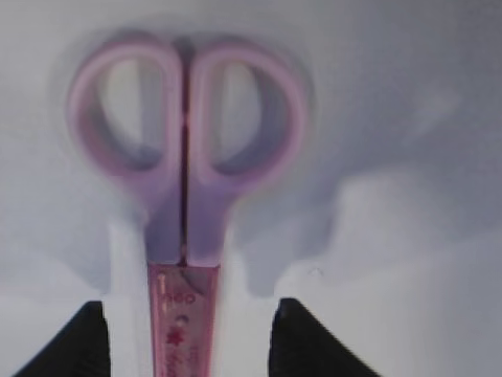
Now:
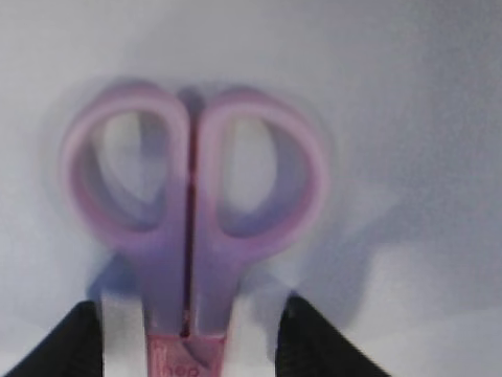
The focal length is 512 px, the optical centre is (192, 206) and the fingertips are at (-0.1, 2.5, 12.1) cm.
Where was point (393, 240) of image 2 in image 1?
[367, 174]
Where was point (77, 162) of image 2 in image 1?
[83, 107]
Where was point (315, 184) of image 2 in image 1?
[295, 124]
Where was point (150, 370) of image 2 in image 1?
[151, 297]
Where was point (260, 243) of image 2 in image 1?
[248, 179]
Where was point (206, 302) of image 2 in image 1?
[200, 235]
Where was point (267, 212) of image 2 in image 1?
[253, 150]
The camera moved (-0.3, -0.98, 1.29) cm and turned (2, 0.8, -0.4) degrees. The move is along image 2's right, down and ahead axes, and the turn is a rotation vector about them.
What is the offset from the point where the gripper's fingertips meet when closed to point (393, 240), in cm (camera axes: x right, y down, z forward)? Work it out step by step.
In image 1: (367, 174)
Lens distortion: small
Corrected for the turn = (367, 174) rotated by (-2, -0.8, 0.4) degrees = (359, 193)
Parallax in y = 193 − 240 = -47 px
Pixels from centre = 193 − 206 = -13 px
Depth = (focal length × move down − pixels from centre × move ahead) / parallax = (512 × (-0.98) − (-13) × 1.29) / (-47) = (-501.76 − (-16.77)) / (-47) = -484.99 / (-47) = 10.3 cm
Right of the camera = (x − centre x) × depth / focal length = (393 − 192) × 10.3 / 512 = 4.0 cm
Down from the camera = (y − centre y) × depth / focal length = (240 − 206) × 10.3 / 512 = 0.7 cm
From the fingertips = (right, down, depth) − fingertips = (4.0, 0.7, 10.3) − (-0.1, 2.5, 12.1) = (4.1, -1.8, -1.8) cm
Between the fingers? no
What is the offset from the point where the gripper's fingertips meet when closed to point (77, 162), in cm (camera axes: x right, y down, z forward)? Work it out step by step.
In image 1: (83, 107)
Lens distortion: small
Corrected for the turn = (83, 107) rotated by (-2, -0.8, 0.4) degrees = (77, 124)
Parallax in y = 124 − 162 = -38 px
Pixels from centre = 124 − 206 = -82 px
Depth = (focal length × move down − pixels from centre × move ahead) / parallax = (512 × (-0.98) − (-82) × 1.29) / (-38) = (-501.76 − (-105.78)) / (-38) = -395.98 / (-38) = 10.4 cm
Right of the camera = (x − centre x) × depth / focal length = (77 − 192) × 10.4 / 512 = -2.3 cm
Down from the camera = (y − centre y) × depth / focal length = (162 − 206) × 10.4 / 512 = -0.9 cm
From the fingertips = (right, down, depth) − fingertips = (-2.3, -0.9, 10.4) − (-0.1, 2.5, 12.1) = (-2.2, -3.4, -1.7) cm
Between the fingers? no
